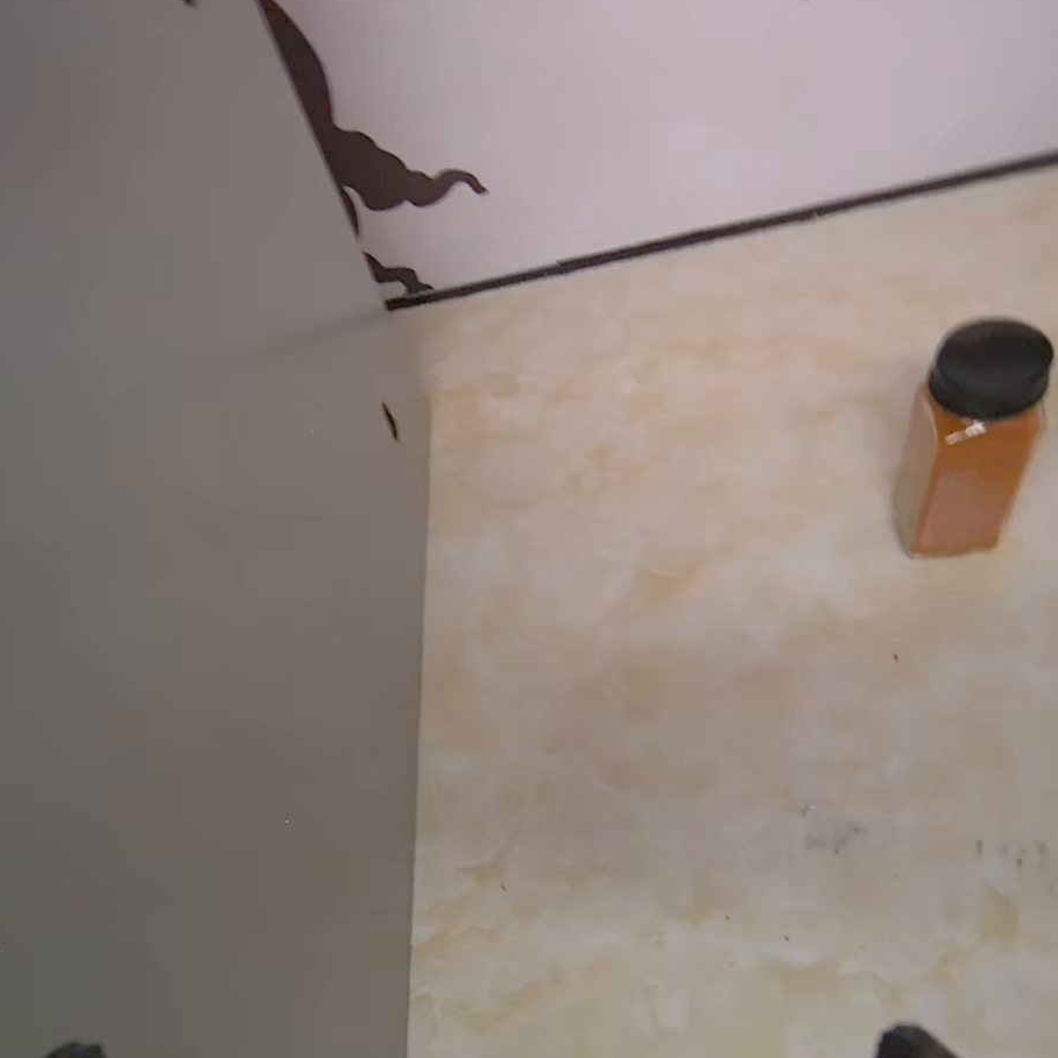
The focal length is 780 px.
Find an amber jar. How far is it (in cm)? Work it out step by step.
Position in the image: (980, 417)
Opposite edges: (944, 554), (1003, 318)
Size in pixels = sqrt((1003 - 944)**2 + (554 - 318)**2) = 243 px
True size ~ 10.6 cm
Distance from the camera = focal length * true size / size in pixels = 780 * 10.6 / 243 = 34.0 cm
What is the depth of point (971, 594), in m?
0.38
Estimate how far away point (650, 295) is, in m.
0.55
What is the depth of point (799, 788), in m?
0.36
